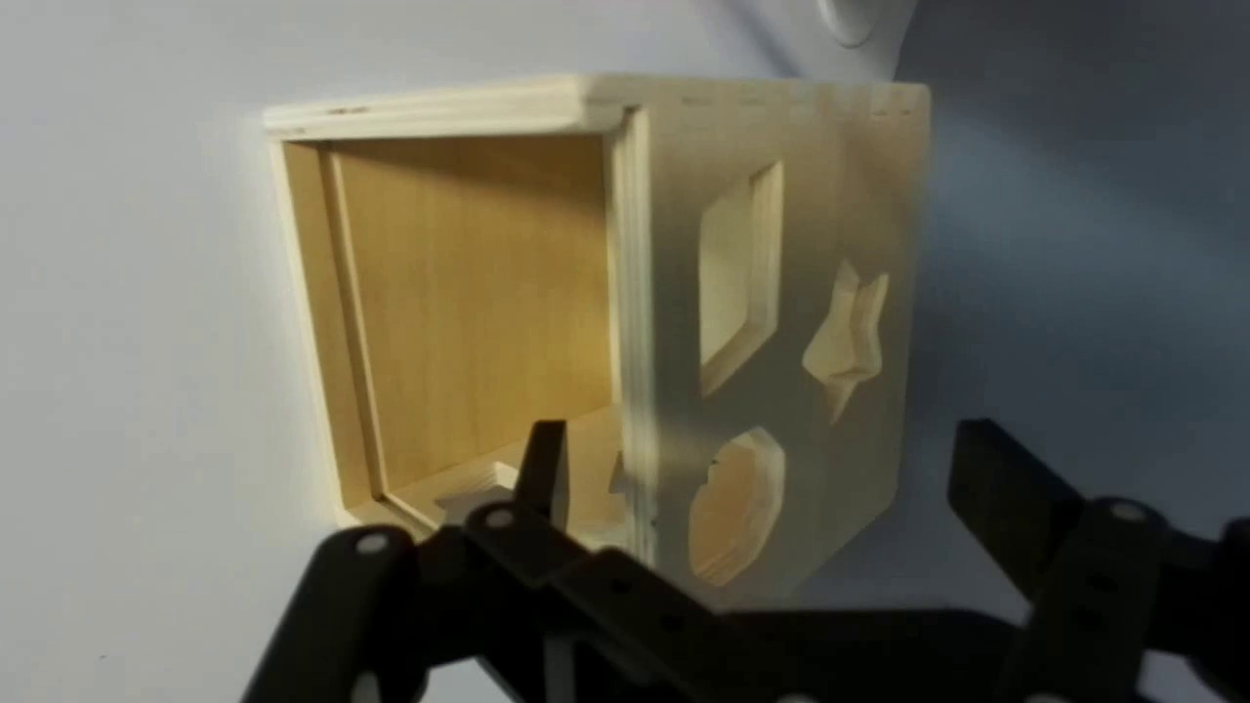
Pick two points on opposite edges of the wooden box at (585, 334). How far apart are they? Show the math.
True span ≈ 18.9 cm
Opposite edges: (303, 325), (907, 346)
Apparent span = √((907 − 303)² + (346 − 325)²) = 604 px
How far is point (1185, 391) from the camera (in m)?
0.386
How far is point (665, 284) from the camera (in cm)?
13.6
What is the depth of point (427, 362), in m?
0.255
